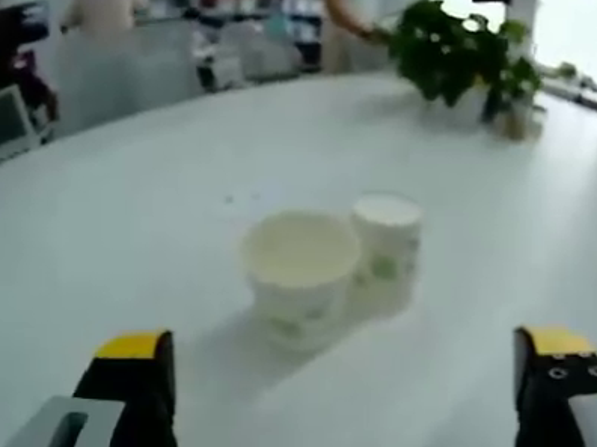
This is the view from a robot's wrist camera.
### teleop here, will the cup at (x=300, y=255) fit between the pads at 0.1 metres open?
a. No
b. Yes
b

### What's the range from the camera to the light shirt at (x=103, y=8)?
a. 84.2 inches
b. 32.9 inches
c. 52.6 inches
c

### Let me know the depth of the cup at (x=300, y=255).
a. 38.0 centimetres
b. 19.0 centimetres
b

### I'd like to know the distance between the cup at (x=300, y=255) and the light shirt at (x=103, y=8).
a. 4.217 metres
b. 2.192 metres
b

